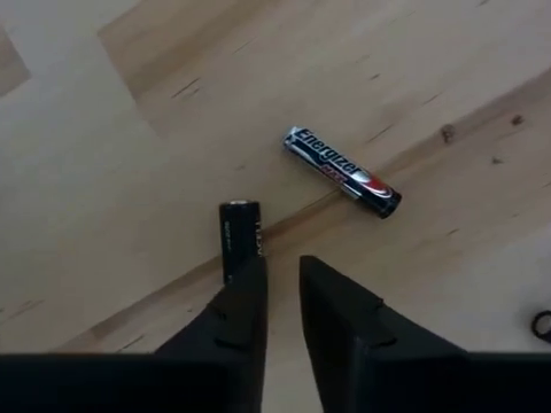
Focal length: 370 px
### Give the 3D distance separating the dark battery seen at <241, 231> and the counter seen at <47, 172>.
Roughly 77 mm

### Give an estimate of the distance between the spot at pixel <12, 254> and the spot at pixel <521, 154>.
Roughly 189 mm

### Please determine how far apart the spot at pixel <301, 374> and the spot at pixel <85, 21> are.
Roughly 152 mm

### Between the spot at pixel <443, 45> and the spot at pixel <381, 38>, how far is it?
Roughly 21 mm

